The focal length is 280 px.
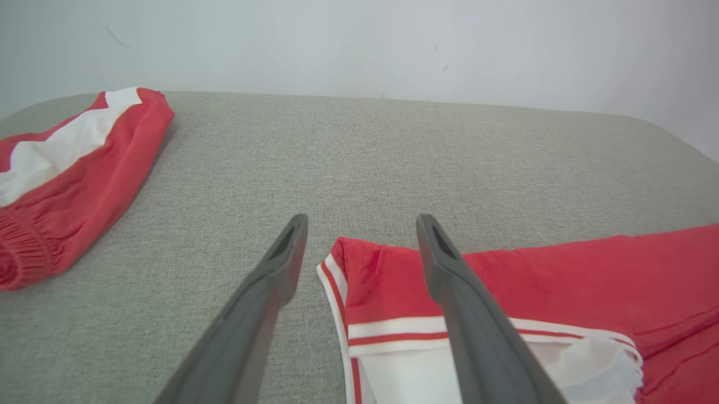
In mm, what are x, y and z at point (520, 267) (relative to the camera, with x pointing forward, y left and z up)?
(183, -109, -49)

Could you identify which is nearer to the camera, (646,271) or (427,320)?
(427,320)

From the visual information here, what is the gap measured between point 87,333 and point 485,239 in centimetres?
25.1

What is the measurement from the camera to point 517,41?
0.520m

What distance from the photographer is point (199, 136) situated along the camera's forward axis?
0.852 feet

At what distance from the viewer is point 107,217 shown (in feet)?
0.571

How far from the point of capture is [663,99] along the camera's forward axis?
67.4 cm

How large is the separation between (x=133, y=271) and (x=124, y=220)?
0.145ft

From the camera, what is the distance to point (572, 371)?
0.140 meters

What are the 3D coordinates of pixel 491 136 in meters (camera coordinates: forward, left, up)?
(0.324, -0.158, 0.068)

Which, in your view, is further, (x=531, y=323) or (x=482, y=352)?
(x=531, y=323)

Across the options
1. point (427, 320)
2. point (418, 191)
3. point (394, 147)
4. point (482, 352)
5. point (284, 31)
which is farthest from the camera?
point (284, 31)

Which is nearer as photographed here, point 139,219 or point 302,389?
point 302,389

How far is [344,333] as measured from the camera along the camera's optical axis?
152 millimetres

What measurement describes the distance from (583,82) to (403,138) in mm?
593

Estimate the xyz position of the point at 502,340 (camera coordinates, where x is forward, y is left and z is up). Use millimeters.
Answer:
(59, -32, -32)

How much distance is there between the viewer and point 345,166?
0.808 feet

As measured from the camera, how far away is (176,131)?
26.4cm

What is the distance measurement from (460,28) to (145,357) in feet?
1.964

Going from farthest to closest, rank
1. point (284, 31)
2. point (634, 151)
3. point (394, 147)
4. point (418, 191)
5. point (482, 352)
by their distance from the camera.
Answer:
point (284, 31) > point (634, 151) > point (394, 147) > point (418, 191) > point (482, 352)

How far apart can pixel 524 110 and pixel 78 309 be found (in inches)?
20.88

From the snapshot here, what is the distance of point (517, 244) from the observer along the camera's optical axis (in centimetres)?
20.7

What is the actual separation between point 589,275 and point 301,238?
204 millimetres
